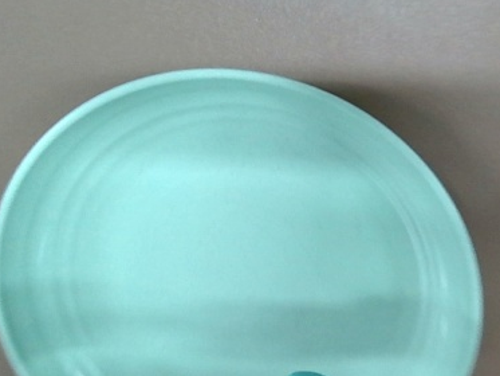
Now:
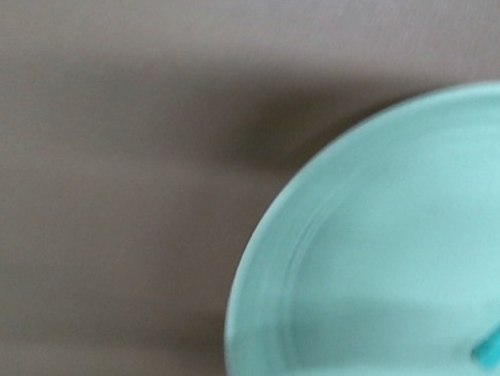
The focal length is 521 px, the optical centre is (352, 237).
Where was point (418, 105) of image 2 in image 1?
[115, 96]
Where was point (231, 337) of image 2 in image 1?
[4, 314]
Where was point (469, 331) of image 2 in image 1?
[245, 302]
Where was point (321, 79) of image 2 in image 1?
[59, 80]
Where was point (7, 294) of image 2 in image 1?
out of view
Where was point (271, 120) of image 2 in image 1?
[25, 120]
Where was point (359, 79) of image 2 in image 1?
[93, 77]
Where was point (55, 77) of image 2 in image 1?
out of view
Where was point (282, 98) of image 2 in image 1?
[30, 100]
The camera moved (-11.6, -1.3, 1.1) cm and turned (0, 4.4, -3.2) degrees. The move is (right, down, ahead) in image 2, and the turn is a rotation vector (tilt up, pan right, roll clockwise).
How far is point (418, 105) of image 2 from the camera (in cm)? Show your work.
Same point in image 1: (115, 96)
Lens distortion: small
Without the rotation = (115, 96) rotated by (0, -4.4, 3.2) degrees = (74, 76)
Disparity in x = 74 - 418 = -344 px
Pixels from centre = 74 - 352 = -278 px
Depth = (focal length × move right - pixels from centre × move ahead) / disparity = (521 × (-11.6) - (-278) × 1.1) / (-344) = (-6043.6 - (-305.8)) / (-344) = -5737.8 / (-344) = 16.7 cm
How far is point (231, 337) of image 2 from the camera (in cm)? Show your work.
Same point in image 1: (4, 314)
Lens distortion: small
Without the rotation = (4, 314) rotated by (0, -4.4, 3.2) degrees = (-61, 297)
Disparity in x = -61 - 231 = -292 px
Pixels from centre = -61 - 352 = -413 px
Depth = (focal length × move right - pixels from centre × move ahead) / disparity = (521 × (-11.6) - (-413) × 1.1) / (-292) = (-6043.6 - (-454.3)) / (-292) = -5589.3 / (-292) = 19.1 cm
